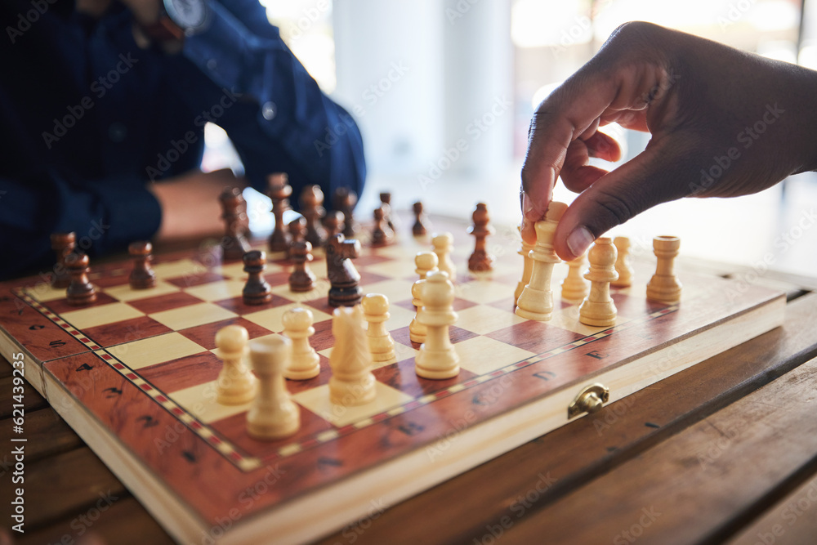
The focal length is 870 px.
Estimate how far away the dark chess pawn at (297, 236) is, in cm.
68.8
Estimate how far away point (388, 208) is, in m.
0.811
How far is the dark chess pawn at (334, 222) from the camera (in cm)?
73.7
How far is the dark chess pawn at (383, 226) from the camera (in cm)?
76.6
